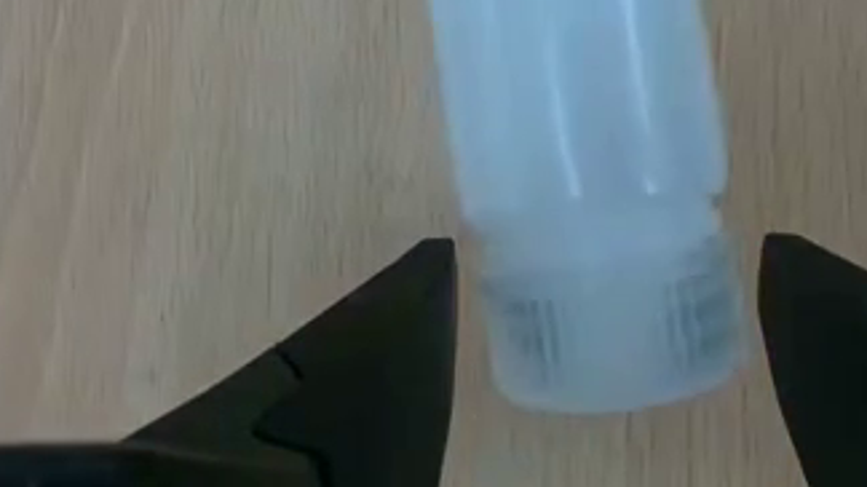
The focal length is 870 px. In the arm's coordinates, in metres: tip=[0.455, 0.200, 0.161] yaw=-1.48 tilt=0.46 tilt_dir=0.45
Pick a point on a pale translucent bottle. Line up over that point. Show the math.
Pale translucent bottle: at (568, 38)
Where the gripper would land: (607, 278)
Offset right in the image ≈ -0.004 m
Offset up in the image ≈ 0.030 m
Image right, in the arm's axes = (cos(yaw), sin(yaw)) = (cos(-1.48), sin(-1.48)) = (0.091, -0.996)
Image up, in the arm's axes = (-sin(yaw), cos(yaw)) = (0.996, 0.091)
Move = offset right × image right + offset up × image up = -0.004 × (0.091, -0.996) + 0.030 × (0.996, 0.091) = (0.030, 0.007) m
New position = tip + move = (0.455, 0.200) + (0.030, 0.007) = (0.485, 0.207) m
Length of the move = √(0.030² + 0.007²) = 0.031 m
Lined up before the move (within 0.02 m)? 0.031 ≥ 0.02, so no
